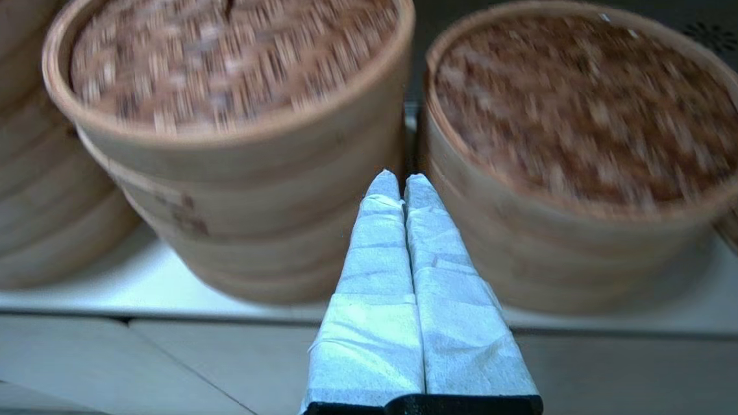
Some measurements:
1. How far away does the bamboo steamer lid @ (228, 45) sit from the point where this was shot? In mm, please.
298 millimeters
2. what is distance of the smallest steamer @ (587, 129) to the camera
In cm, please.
33.1 centimeters
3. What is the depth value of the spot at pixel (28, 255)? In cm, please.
42.5 centimeters
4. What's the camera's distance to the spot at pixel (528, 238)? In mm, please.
331 millimeters
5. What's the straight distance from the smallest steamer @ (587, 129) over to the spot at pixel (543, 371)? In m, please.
0.366 meters
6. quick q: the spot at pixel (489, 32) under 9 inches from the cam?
nope
